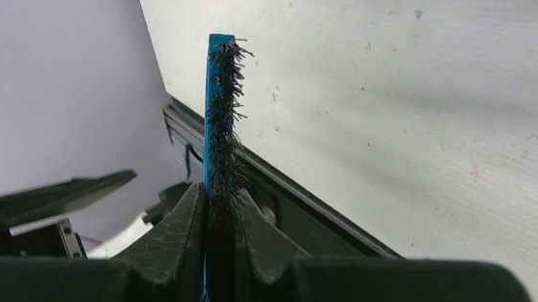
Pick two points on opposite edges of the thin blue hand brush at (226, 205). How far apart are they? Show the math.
Physical size ≈ 1.0 cm
Endpoints: (206, 204), (239, 206)
Size in the image = √((239 − 206)² + (206 − 204)²) = 33 px
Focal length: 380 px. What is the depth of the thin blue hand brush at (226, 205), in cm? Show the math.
Depth = focal length × physical size / size in the image = 380 × 1.0 / 33 = 11.5 cm
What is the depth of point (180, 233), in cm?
9.2
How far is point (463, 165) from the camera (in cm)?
25.0
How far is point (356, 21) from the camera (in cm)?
27.5
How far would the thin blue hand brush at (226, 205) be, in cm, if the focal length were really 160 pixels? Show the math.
Depth = focal length × physical size / size in the image = 160 × 1.0 / 33 = 4.8 cm
